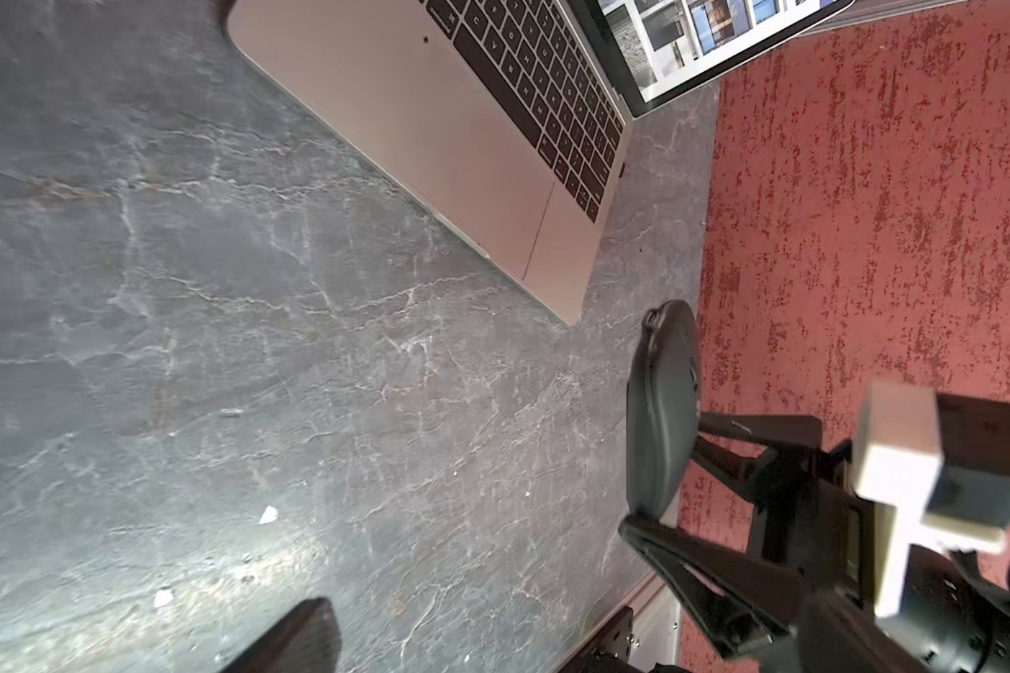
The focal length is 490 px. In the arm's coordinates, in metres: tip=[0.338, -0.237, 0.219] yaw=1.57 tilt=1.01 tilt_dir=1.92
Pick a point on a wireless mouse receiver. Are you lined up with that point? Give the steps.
Wireless mouse receiver: at (623, 172)
Going straight down, the gripper lands at: (173, 422)
Offset right in the image ≈ 0.381 m
Offset up in the image ≈ 0.141 m
Image right, in the arm's axes = (cos(yaw), sin(yaw)) = (cos(1.57), sin(1.57)) = (0.001, 1.000)
Image up, in the arm's axes = (-sin(yaw), cos(yaw)) = (-1.000, 0.001)
Move = offset right × image right + offset up × image up = 0.381 × (0.001, 1.000) + 0.141 × (-1.000, 0.001) = (-0.141, 0.381) m
New position = tip + move = (0.338, -0.237) + (-0.141, 0.381) = (0.197, 0.144) m
Length of the move = √((-0.141)² + 0.381²) = 0.406 m
Lined up (within 0.02 m)? 0.406 ≥ 0.02, so no
